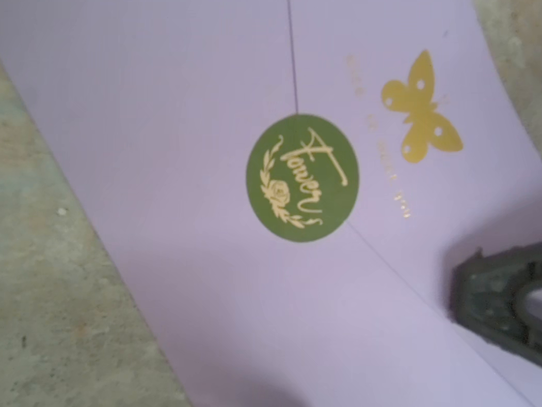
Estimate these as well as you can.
Question: If a cursor that belongs on the lilac envelope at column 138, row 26 sat on the gold butterfly instead, which way would it be off, left or right?
Answer: right

Question: To help a person at the camera spot the lilac envelope, should I tell them it's right or left of the gold butterfly?
Answer: left

